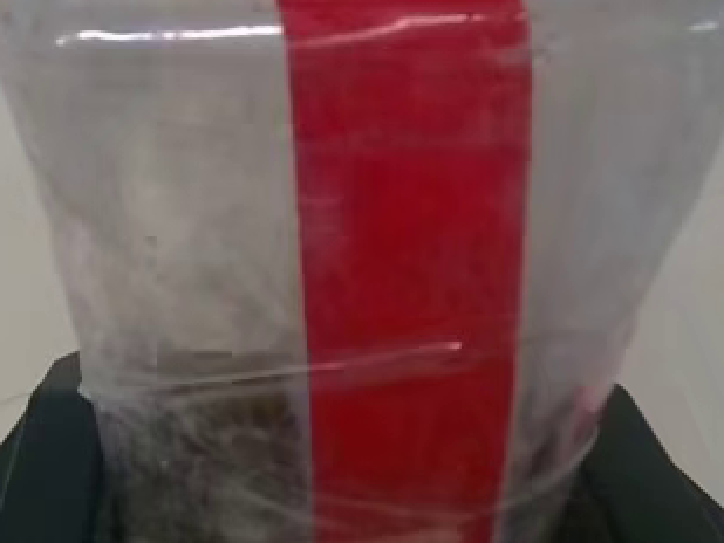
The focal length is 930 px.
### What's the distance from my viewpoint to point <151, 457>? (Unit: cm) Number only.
6.2

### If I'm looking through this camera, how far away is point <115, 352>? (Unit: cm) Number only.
6.0

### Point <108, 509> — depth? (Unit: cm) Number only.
6.4

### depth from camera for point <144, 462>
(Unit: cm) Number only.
6.3

